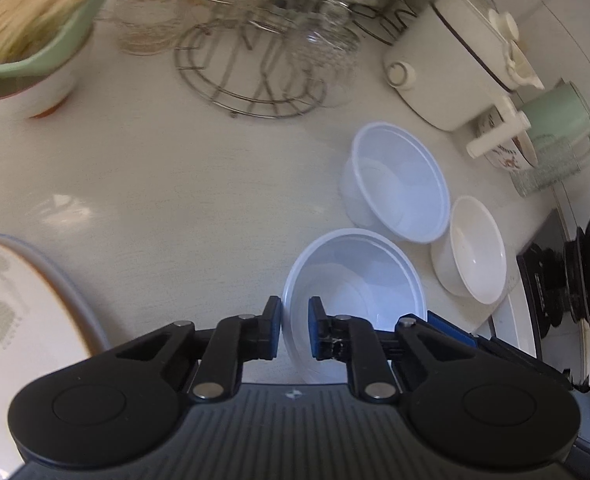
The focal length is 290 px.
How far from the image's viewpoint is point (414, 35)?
0.975ft

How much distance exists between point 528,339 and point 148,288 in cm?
55.3

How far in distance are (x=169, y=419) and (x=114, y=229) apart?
0.172 meters

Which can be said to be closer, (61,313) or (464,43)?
(61,313)

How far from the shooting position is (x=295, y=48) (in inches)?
7.94

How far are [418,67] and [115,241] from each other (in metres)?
0.389

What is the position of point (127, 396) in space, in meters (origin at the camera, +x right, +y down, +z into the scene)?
(-0.038, 0.036, 0.052)

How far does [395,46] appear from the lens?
340 mm

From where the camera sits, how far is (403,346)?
88 mm

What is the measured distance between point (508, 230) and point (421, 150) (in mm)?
274

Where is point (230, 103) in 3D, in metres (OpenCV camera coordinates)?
(-0.059, -0.125, 0.244)

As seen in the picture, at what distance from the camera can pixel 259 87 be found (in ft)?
0.854

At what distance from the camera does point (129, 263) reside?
0.178m

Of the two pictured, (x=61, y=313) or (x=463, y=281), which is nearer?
(x=61, y=313)

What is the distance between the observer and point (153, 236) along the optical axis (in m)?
0.190

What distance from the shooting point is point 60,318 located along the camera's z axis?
0.366 feet
